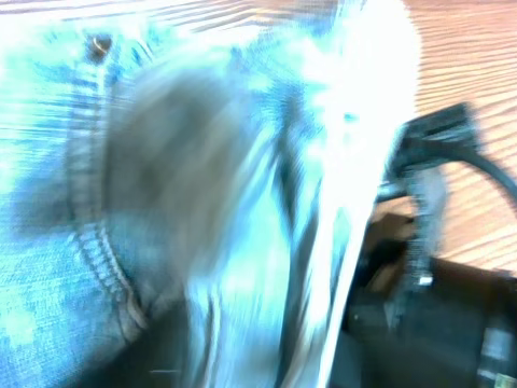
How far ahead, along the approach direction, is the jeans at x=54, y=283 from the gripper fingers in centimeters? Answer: 7.3
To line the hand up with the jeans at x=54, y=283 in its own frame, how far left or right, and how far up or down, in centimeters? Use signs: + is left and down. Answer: 11.6, 5.0
